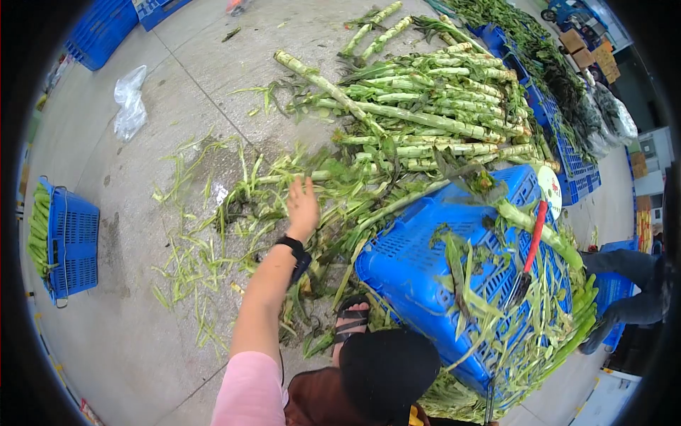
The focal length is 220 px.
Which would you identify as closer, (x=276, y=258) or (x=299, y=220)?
(x=276, y=258)

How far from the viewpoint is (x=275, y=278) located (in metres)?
0.339

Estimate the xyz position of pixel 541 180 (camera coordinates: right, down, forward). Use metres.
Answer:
(0.741, -0.144, 0.585)

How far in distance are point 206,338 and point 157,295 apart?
255 mm

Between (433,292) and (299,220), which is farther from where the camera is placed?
(299,220)

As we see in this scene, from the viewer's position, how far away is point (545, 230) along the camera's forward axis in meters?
0.296

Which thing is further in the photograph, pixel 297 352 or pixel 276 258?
pixel 297 352

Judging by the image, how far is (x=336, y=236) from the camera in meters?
0.628

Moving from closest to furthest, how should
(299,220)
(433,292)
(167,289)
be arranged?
1. (433,292)
2. (299,220)
3. (167,289)

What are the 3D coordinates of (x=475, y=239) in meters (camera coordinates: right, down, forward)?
(0.202, 0.035, 0.308)

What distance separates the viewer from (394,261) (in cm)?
56.6

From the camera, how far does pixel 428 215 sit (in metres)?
0.600

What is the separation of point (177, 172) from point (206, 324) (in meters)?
0.538

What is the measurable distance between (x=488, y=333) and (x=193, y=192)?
34.43 inches

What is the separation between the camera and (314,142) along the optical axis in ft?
2.123

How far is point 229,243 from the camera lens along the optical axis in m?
0.591

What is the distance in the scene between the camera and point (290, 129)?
64.4cm

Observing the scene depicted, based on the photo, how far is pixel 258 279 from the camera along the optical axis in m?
0.312

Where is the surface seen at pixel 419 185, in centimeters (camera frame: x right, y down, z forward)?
(21.7, -9.9, 65.1)

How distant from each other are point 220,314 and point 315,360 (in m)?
0.348

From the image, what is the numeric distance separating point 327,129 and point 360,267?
442 millimetres

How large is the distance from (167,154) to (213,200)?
309 millimetres

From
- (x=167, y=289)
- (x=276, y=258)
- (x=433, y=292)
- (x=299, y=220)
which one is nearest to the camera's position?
(x=433, y=292)
